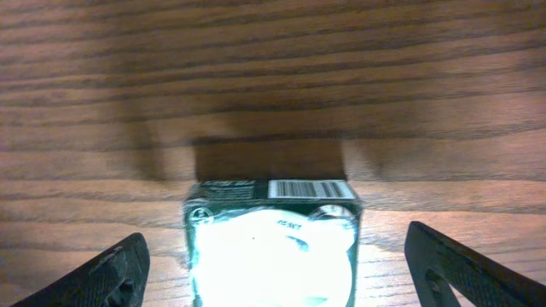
Question: Let me know the depth of the surface at [344, 106]. (Unit: cm) Answer in JSON.
Answer: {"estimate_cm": 11.0}

Question: how far between the surface at [63, 168] and the surface at [500, 170]
(Unit: cm) Answer in JSON.
Answer: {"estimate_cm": 18.6}

Question: Does the surface at [396, 154] lie beyond 20 cm of the camera? Answer in JSON.
Answer: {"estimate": false}

Question: what is distance of the surface at [443, 280] to the camera
(Unit: cm) Answer in JSON.
Answer: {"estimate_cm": 7.2}

